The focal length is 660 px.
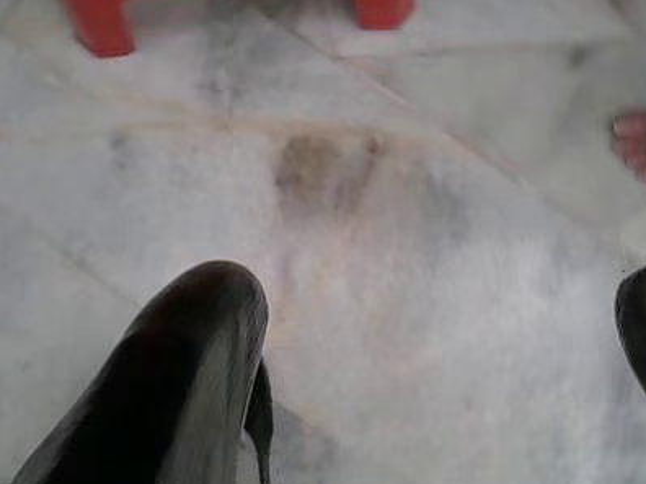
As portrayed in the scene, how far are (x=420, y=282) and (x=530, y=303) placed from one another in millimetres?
112

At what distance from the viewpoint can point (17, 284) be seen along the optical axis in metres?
0.645

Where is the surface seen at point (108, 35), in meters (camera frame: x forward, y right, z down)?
(0.626, -0.201, -0.194)

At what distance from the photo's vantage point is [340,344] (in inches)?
25.15

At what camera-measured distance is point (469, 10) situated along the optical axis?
2.206ft

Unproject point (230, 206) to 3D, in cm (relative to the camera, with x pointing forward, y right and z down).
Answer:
(65.4, -9.1, -3.5)

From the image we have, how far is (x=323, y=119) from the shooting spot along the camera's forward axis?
2.173ft

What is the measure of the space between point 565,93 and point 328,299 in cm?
31.9

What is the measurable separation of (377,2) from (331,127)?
125 millimetres

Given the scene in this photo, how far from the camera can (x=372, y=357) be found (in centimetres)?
63.7

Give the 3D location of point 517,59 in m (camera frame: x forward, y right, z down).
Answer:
(0.669, 0.198, -0.186)

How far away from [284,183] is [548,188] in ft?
0.869

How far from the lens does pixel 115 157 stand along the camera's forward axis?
0.657 m

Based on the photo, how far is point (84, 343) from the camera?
638 millimetres

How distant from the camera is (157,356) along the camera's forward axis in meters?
0.071

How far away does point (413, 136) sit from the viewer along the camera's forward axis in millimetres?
661

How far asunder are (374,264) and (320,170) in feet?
0.355

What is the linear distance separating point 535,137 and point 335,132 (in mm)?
203
